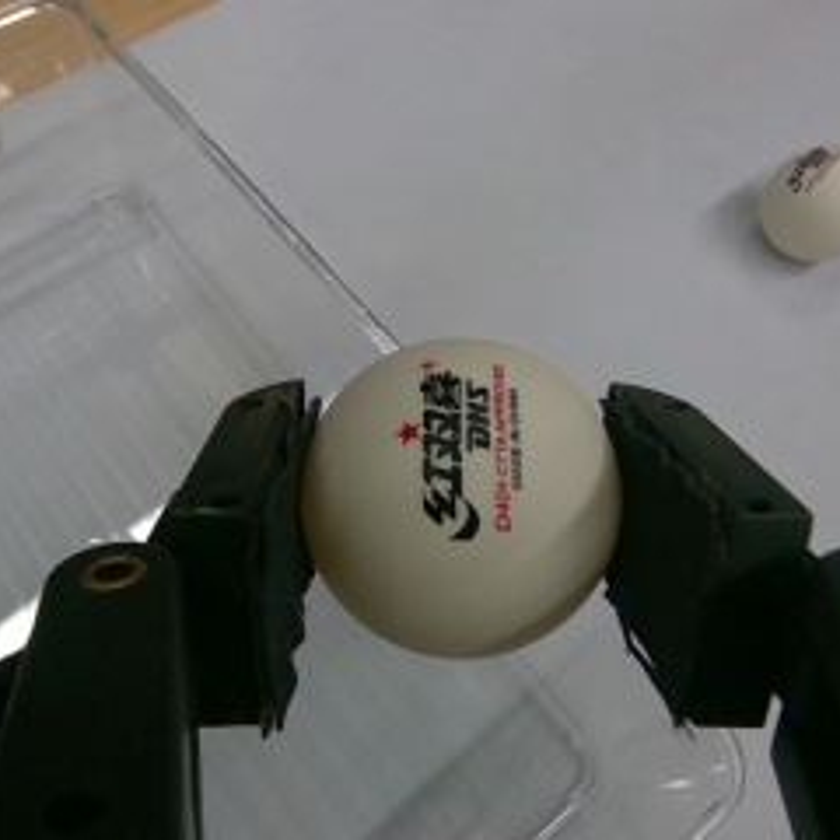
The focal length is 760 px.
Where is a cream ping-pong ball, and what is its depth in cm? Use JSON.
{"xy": [460, 470], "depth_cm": 7.3}
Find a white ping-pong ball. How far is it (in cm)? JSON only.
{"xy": [824, 197], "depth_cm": 25.4}
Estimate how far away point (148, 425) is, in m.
0.240
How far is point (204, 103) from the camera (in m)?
0.292
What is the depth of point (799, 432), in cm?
25.5
